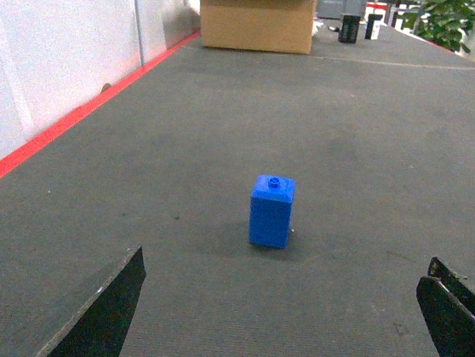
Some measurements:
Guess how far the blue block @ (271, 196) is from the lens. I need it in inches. Approximately 14.8in.
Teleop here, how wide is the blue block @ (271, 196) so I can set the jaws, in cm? Approximately 4.6cm.
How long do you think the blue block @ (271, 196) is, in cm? Approximately 8.3cm.
